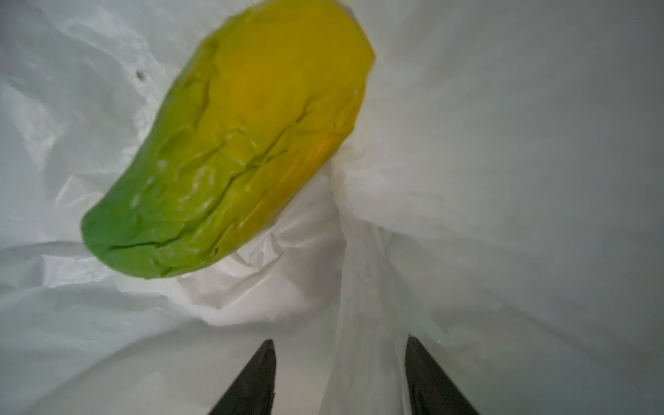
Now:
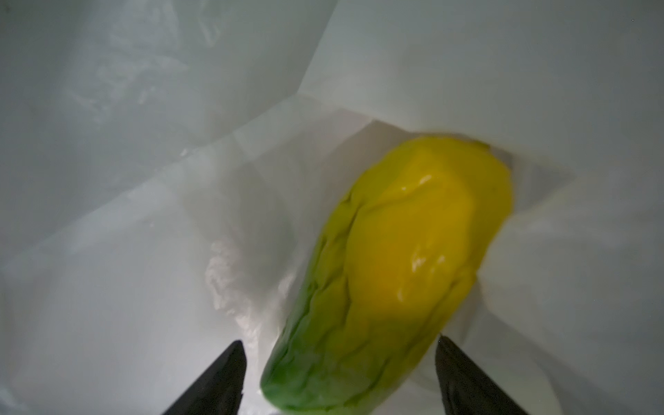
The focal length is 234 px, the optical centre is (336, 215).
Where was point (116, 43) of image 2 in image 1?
out of view
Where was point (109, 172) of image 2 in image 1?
out of view
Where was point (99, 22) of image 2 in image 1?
out of view
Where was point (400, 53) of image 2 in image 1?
out of view
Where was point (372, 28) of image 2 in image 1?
out of view
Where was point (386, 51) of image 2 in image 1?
out of view
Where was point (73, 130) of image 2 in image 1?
out of view
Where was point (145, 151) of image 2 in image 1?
out of view
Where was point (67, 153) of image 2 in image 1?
out of view
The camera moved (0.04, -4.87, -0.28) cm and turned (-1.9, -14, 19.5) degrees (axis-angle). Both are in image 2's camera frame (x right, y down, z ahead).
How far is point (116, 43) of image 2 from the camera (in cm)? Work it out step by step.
In image 1: out of view, so can't triangulate
Depth ≈ 11.4 cm
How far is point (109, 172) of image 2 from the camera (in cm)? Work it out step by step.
In image 1: out of view, so can't triangulate
Depth ≈ 13.5 cm
